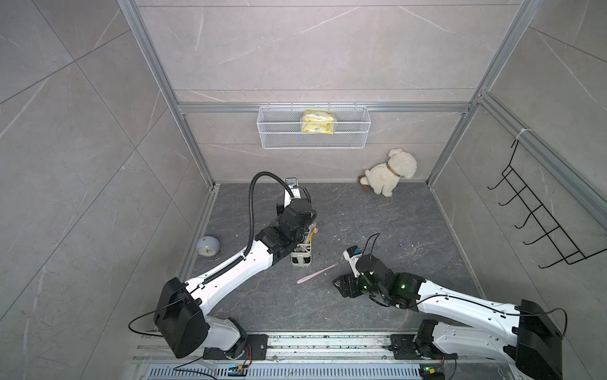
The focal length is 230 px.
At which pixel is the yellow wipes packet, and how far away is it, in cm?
(315, 121), 89.5 cm
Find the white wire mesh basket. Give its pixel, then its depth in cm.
(291, 127), 91.7 cm
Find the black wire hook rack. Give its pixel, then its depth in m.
(510, 168), 0.775 m
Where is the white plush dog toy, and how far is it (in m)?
(383, 178), 1.116 m
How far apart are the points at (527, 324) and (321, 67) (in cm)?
91.1
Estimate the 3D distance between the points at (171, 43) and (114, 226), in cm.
62.0
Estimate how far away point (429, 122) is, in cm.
100.1
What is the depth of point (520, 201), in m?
0.735
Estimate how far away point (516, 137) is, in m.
0.725
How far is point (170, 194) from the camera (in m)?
0.926
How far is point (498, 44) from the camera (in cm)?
78.3
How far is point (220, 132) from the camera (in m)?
1.045
